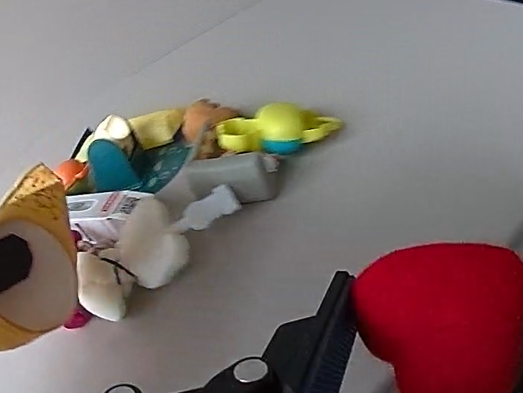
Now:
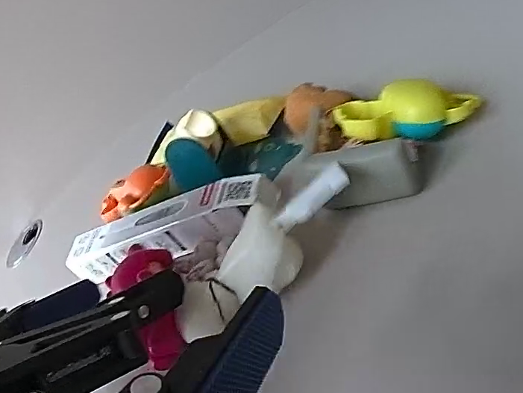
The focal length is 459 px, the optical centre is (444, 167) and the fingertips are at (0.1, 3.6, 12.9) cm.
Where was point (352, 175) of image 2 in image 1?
[220, 180]
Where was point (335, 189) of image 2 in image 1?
[205, 190]
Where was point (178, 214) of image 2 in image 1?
[88, 211]
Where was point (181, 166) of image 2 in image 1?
[99, 163]
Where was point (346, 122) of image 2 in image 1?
[224, 136]
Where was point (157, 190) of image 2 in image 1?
[77, 183]
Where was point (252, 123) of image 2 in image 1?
[159, 130]
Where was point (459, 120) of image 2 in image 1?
[316, 140]
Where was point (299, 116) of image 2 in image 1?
[193, 128]
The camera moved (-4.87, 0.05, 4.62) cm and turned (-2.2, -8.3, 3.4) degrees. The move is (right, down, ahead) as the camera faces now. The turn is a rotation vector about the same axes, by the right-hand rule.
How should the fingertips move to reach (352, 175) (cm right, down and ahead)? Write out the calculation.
Match in image 1: (220, 180)
Lens distortion: too large to triangulate
Estimated depth ~ 21.5 cm
Right of the camera = (x - centre x) * depth / focal length = (352 - 444) * 21.5 / 459 = -4.3 cm
Down from the camera = (y - centre y) * depth / focal length = (175 - 167) * 21.5 / 459 = 0.4 cm
From the fingertips = (right, down, depth) - fingertips = (-4.3, 0.4, 21.5) - (0.1, 3.6, 12.9) = (-4.4, -3.2, 8.6) cm
Between the fingers? no
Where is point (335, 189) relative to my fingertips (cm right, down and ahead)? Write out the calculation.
Match in image 1: (205, 190)
Lens distortion: too large to triangulate
Estimated depth ~ 20.8 cm
Right of the camera = (x - centre x) * depth / focal length = (335 - 444) * 20.8 / 459 = -4.9 cm
Down from the camera = (y - centre y) * depth / focal length = (189 - 167) * 20.8 / 459 = 1.0 cm
From the fingertips = (right, down, depth) - fingertips = (-4.9, 1.0, 20.8) - (0.1, 3.6, 12.9) = (-5.0, -2.6, 7.9) cm
Between the fingers? no
